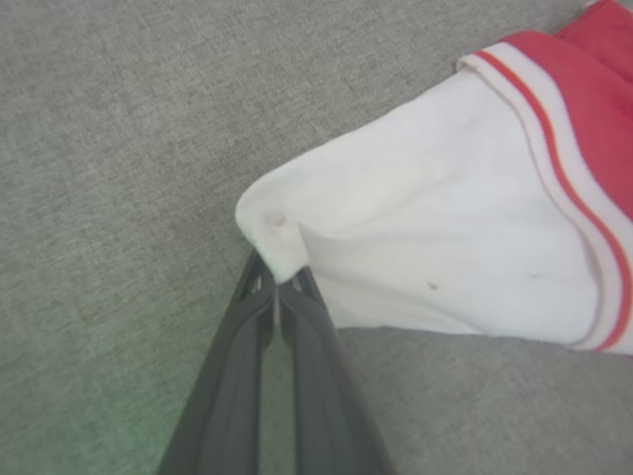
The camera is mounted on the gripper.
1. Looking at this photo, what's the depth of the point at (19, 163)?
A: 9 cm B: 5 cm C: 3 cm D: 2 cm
A
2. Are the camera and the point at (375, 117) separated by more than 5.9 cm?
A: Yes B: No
A
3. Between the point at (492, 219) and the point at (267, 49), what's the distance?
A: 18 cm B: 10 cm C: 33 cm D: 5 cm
B
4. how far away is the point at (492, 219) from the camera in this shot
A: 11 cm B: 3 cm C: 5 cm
A
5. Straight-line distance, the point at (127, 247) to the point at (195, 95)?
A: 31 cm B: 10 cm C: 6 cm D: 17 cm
C
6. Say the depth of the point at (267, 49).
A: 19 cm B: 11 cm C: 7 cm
B
